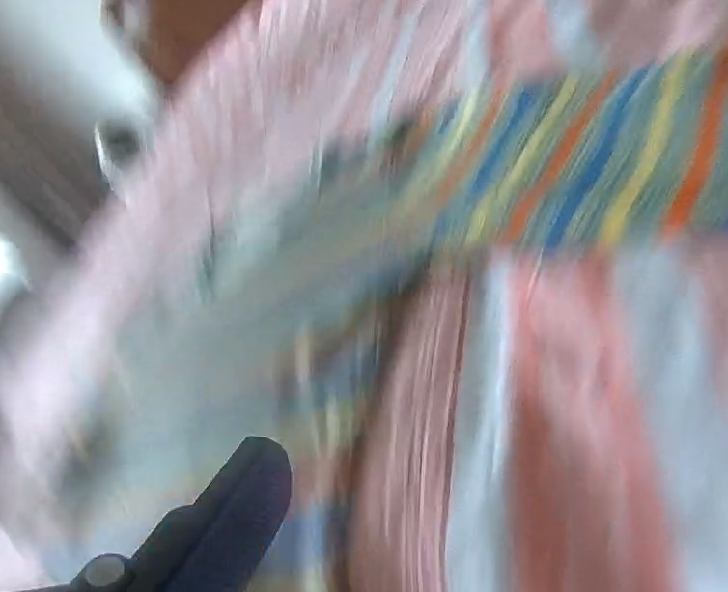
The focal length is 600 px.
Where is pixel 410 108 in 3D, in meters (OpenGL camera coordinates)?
(0.036, 0.160, -0.492)

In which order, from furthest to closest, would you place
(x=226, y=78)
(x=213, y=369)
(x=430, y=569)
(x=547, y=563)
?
1. (x=226, y=78)
2. (x=213, y=369)
3. (x=430, y=569)
4. (x=547, y=563)

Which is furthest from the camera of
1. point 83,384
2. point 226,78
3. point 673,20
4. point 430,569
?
point 226,78

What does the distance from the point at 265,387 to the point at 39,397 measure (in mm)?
724

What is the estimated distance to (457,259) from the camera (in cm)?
31.1

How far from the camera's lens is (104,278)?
1016mm

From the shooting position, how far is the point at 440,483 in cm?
22.8

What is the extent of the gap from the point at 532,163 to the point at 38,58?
9.475 ft

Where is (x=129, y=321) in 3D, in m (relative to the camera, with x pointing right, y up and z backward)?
(-0.298, -0.034, -0.707)

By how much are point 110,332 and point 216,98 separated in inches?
39.75

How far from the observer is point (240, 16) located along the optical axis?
1971mm

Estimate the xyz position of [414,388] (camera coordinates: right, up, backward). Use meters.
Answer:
(0.023, -0.043, -0.274)

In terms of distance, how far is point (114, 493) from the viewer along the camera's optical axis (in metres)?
0.437

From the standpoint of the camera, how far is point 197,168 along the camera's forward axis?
3.406 feet

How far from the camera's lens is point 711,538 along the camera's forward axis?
13.9 centimetres

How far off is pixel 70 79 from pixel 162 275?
7.630ft

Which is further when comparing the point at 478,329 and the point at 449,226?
the point at 449,226

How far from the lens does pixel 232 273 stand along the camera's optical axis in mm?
533

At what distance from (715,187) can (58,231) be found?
290.9 centimetres

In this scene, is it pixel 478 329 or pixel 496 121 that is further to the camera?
pixel 496 121

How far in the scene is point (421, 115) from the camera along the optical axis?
46.5 cm

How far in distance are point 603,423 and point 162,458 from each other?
323 mm

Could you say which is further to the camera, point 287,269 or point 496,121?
point 287,269
